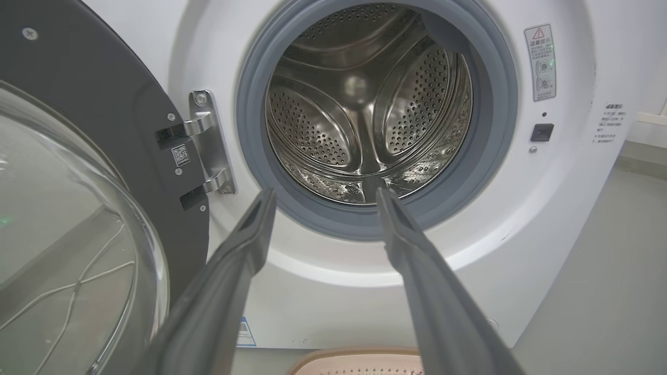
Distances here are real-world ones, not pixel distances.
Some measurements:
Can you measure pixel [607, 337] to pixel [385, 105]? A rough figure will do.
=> 29 inches
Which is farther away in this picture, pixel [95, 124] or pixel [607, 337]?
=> Pixel [607, 337]
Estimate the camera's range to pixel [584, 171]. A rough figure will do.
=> 12 inches
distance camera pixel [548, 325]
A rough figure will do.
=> 22 inches
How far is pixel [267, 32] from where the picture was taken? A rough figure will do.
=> 11 inches
